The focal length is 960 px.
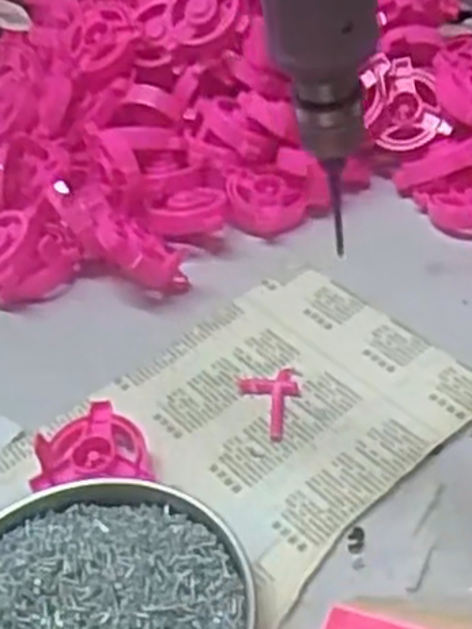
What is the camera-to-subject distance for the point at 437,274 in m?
0.517

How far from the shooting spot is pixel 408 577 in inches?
15.15

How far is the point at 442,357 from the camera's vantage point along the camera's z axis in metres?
0.464

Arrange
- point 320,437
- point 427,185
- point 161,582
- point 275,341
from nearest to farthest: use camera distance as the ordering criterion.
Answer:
point 161,582 < point 320,437 < point 275,341 < point 427,185

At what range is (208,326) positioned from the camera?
508 millimetres

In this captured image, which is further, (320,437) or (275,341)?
(275,341)

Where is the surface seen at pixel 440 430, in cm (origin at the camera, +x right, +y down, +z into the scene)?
(9.4, 5.4, 43.4)

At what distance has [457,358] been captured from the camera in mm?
464

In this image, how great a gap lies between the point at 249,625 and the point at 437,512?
99mm

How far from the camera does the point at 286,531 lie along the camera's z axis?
0.408 m

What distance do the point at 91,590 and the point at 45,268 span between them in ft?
0.694

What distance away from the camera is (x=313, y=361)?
1.561 feet

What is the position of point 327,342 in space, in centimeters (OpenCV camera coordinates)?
(4.6, 1.5, 48.6)

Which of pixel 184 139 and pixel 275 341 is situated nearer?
pixel 275 341

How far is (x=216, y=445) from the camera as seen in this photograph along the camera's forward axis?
1.466ft

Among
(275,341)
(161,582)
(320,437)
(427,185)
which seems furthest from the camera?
(427,185)

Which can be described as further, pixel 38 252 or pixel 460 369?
pixel 38 252

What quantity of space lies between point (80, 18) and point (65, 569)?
15.25 inches

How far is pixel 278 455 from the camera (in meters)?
0.440

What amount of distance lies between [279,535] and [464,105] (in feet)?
0.892

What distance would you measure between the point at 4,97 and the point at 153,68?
0.304 feet

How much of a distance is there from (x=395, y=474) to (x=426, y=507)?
21 mm

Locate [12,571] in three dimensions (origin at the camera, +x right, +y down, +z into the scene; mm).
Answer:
(-91, 104, 385)
